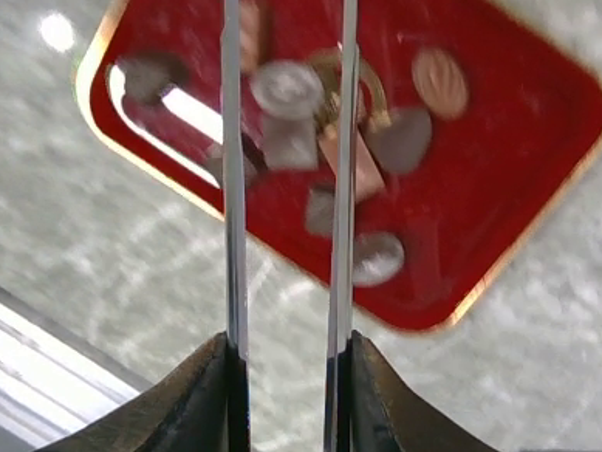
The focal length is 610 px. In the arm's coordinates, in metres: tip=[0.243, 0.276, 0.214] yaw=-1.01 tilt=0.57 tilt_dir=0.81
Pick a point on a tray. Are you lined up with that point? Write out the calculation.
Tray: at (533, 121)
Where the gripper would land: (359, 195)
Gap right in the picture ≈ 0.086 m
Gap up in the picture ≈ 0.038 m
Picture right, in the arm's axes = (cos(yaw), sin(yaw)) = (cos(-1.01), sin(-1.01)) = (0.532, -0.847)
Picture up, in the arm's axes = (-sin(yaw), cos(yaw)) = (0.847, 0.532)
Move = gap right × picture right + gap up × picture up = 0.086 × (0.532, -0.847) + 0.038 × (0.847, 0.532) = (0.078, -0.053) m
Target = tip + move = (0.243, 0.276) + (0.078, -0.053) = (0.321, 0.223) m
Length of the move = √(0.078² + (-0.053)²) = 0.094 m
Lined up (within 0.02 m)? 0.094 ≥ 0.02, so no
